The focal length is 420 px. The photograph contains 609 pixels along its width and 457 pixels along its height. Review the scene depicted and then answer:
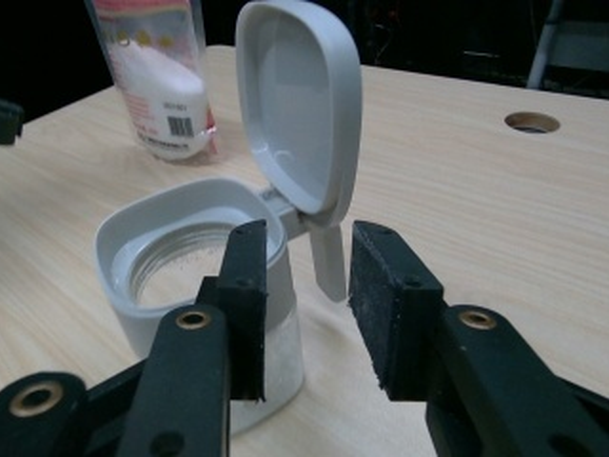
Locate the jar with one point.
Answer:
(185, 277)

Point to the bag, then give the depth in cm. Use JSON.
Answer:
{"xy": [157, 77], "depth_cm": 35.8}

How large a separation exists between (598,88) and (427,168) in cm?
147.1

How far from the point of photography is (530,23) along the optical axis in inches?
63.64

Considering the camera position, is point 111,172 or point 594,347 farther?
point 111,172

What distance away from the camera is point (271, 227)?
17.3cm

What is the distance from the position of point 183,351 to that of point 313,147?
0.12 metres

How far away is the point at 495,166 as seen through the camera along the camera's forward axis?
377 mm

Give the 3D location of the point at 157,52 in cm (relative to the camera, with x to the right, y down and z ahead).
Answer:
(-12.8, -15.3, 35.0)

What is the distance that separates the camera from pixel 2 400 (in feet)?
0.17

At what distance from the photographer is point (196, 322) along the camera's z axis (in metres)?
0.07

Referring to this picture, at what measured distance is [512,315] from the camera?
0.835ft

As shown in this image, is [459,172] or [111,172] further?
[111,172]

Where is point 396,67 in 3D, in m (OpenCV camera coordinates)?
(0.440, -0.775, 2.024)

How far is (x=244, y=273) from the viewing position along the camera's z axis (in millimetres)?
78

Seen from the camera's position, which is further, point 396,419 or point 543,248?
point 543,248

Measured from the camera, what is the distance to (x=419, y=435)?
204 mm

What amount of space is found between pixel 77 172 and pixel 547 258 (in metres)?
0.43

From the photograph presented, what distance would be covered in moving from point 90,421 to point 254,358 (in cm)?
2.8
